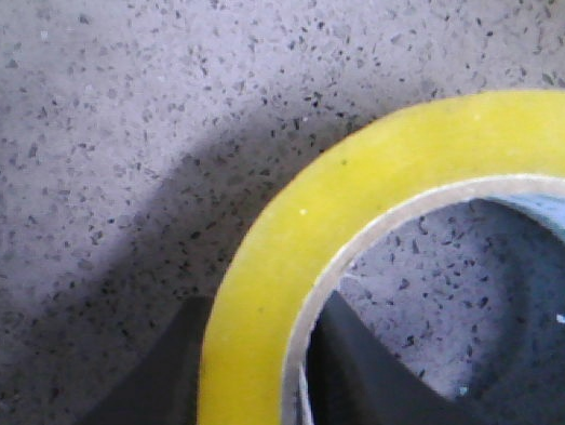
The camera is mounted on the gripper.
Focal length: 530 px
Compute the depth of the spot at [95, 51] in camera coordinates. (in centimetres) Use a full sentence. Measured from the camera, the spot at [95, 51] is 12.5 centimetres away.
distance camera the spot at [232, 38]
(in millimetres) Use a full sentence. Measured from the camera, the spot at [232, 38] is 125 millimetres away.
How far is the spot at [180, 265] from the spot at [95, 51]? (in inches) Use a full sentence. The direct distance between the spot at [180, 265] and the spot at [95, 51] works out to 2.2 inches.
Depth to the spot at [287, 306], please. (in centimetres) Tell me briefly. The spot at [287, 306] sits 8.7 centimetres from the camera.
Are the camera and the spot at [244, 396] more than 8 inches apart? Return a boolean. false
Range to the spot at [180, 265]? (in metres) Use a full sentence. Looking through the camera, the spot at [180, 265] is about 0.127 metres away.
